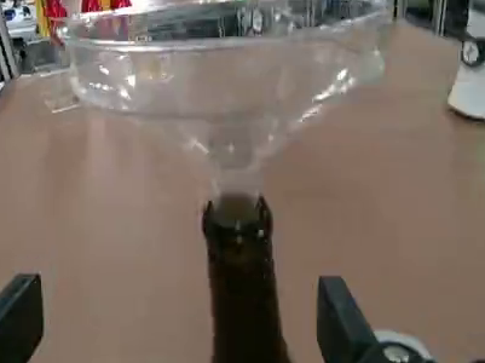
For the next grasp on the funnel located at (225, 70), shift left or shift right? right
